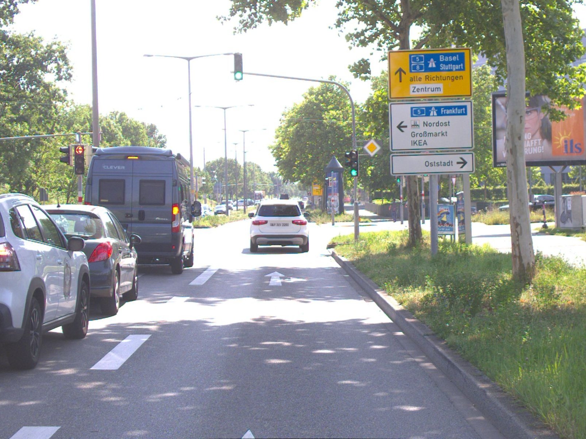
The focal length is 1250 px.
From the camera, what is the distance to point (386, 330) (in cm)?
1523

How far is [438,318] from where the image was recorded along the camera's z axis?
48.6ft

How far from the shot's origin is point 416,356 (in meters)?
12.6

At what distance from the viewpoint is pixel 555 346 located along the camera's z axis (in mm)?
10424

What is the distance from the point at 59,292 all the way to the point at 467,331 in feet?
13.3

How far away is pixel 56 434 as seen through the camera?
8.16m

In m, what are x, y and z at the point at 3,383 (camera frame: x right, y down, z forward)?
(-2.40, 1.35, 10.41)

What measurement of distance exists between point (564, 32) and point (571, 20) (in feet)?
2.54

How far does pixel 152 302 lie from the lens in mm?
18972

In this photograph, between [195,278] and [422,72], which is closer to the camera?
[195,278]

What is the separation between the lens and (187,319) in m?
16.3

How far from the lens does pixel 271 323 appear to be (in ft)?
52.2

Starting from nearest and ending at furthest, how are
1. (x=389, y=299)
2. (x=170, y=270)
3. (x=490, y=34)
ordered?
1. (x=389, y=299)
2. (x=170, y=270)
3. (x=490, y=34)

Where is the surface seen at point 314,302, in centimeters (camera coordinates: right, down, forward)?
(32, 128, 1947)

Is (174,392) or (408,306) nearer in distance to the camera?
(174,392)

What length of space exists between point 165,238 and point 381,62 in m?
9.99

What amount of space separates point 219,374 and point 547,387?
12.4ft

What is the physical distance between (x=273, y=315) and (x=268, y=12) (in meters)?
16.1

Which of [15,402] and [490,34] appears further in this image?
[490,34]

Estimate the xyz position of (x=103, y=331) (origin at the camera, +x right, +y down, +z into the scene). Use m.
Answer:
(-2.21, 1.30, 14.66)

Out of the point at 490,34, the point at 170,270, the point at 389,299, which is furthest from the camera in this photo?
the point at 490,34

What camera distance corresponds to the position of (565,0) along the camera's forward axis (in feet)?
95.1

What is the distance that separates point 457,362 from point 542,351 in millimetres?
973
